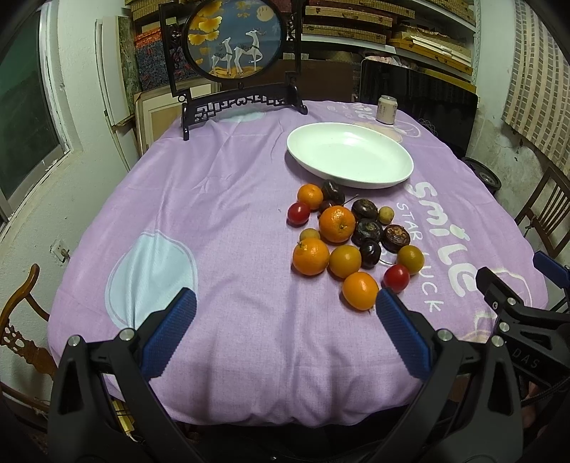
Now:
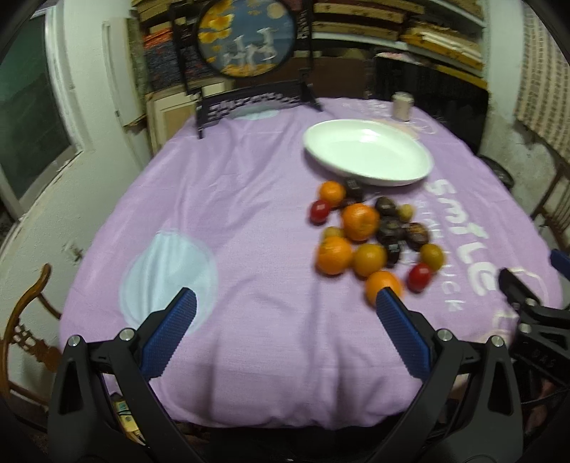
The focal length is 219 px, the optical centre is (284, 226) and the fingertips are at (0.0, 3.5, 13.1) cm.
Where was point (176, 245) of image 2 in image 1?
[159, 247]
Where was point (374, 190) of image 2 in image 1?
[355, 192]
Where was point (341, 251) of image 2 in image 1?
[319, 252]
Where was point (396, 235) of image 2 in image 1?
[375, 237]
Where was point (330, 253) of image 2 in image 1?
[307, 254]
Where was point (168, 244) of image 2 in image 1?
[152, 245]
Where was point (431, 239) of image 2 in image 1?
[411, 241]
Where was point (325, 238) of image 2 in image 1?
[303, 240]
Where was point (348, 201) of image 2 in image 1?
[327, 203]
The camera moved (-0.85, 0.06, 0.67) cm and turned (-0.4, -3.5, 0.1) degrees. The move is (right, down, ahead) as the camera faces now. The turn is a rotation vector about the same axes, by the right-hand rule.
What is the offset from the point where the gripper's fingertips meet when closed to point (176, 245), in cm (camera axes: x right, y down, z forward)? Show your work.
In image 1: (159, 247)
Lens distortion: too large to triangulate
Estimated depth ≈ 26.6 cm
Right of the camera ≈ -14.5 cm
Down from the camera ≈ 2.6 cm
Offset = (right, down, depth) - fingertips = (-14.5, 2.6, 26.6) - (0.0, 3.5, 13.1) = (-14.5, -0.9, 13.5) cm
Between the fingers? no
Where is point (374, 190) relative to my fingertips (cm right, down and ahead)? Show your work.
In image 1: (355, 192)
Lens distortion: small
Corrected for the turn = (355, 192) rotated by (0.4, 3.5, -0.1) degrees = (370, 190)
Disparity in x = 370 - 374 = -4 px, too small to triangulate
Estimated depth ≈ 32.7 cm
Right of the camera ≈ 14.4 cm
Down from the camera ≈ -5.7 cm
Offset = (right, down, depth) - fingertips = (14.4, -5.7, 32.7) - (0.0, 3.5, 13.1) = (14.4, -9.2, 19.6) cm
Between the fingers? no
